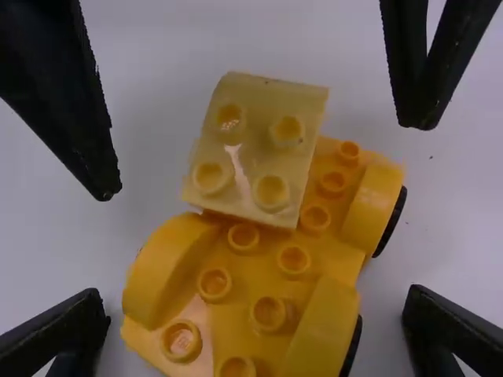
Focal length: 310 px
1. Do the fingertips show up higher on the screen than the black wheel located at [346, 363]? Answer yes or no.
yes
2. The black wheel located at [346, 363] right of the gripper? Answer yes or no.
yes
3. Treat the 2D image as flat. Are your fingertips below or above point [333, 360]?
above
